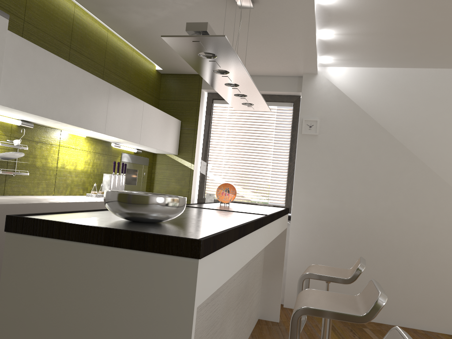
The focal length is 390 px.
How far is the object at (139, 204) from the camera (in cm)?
150.1
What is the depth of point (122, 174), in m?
3.96
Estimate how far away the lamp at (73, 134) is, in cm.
341.0
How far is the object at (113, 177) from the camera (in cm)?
380.0
